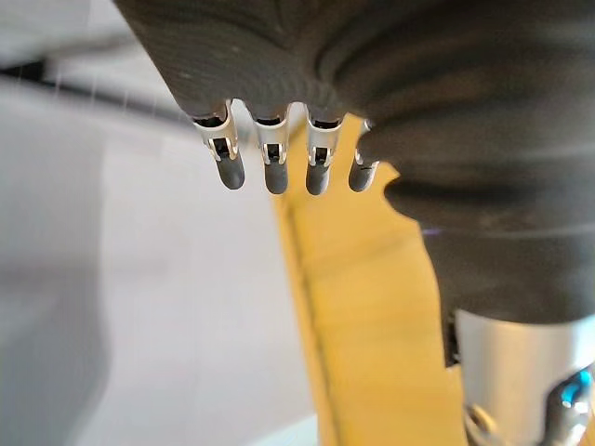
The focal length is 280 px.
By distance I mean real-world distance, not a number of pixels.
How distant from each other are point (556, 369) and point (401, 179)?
0.089m

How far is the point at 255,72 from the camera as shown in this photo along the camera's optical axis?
2.66 inches

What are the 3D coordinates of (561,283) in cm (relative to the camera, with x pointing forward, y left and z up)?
(8.8, -8.0, -1.6)

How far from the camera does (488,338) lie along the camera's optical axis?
113 millimetres

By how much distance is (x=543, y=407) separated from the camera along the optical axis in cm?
8.0

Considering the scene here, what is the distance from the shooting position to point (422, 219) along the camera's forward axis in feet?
0.225

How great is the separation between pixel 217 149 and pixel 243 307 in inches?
29.05

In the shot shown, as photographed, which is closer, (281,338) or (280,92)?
(280,92)

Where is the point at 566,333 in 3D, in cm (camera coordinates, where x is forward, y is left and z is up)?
(9.6, -9.0, -3.5)

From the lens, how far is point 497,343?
111mm

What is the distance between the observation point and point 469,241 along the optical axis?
0.067 metres

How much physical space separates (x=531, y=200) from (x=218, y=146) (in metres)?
0.118

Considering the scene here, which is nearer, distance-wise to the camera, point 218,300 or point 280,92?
point 280,92

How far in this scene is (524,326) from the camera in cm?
10.2

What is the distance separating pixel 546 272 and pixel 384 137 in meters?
0.072

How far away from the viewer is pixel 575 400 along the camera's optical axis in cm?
7.9

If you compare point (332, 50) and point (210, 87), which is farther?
point (210, 87)

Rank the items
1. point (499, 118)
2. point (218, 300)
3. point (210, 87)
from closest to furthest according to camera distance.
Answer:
point (499, 118), point (210, 87), point (218, 300)

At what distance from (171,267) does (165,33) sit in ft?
2.490

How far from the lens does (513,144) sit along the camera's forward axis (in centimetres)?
4.9

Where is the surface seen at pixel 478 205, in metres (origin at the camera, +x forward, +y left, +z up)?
(0.057, -0.035, 0.005)

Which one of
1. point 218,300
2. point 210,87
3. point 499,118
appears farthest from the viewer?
point 218,300
